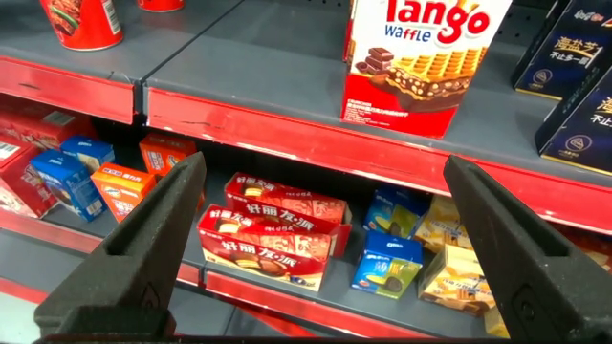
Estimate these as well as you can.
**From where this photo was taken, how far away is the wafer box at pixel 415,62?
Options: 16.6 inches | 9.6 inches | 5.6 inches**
9.6 inches

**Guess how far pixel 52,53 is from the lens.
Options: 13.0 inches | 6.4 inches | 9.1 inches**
13.0 inches

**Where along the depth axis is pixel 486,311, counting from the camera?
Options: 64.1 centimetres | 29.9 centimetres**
64.1 centimetres

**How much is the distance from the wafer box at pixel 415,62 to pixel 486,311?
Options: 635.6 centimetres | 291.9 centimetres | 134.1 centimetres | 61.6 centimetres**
61.6 centimetres

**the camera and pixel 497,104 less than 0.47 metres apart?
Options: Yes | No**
Yes

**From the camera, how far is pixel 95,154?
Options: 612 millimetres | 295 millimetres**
612 millimetres

